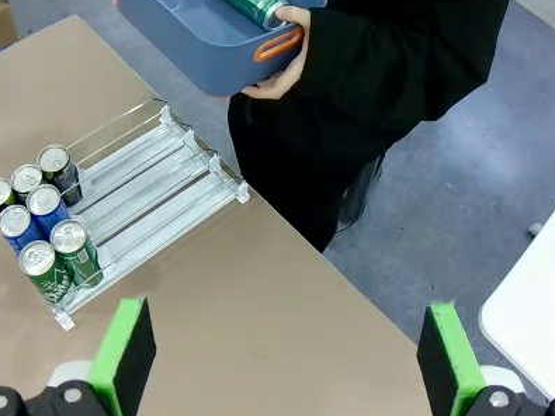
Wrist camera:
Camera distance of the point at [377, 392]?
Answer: 0.719 m from the camera.
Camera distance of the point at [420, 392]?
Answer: 0.721 m from the camera.
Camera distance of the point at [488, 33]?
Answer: 0.622 m from the camera.
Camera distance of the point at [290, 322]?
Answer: 0.766 m from the camera.
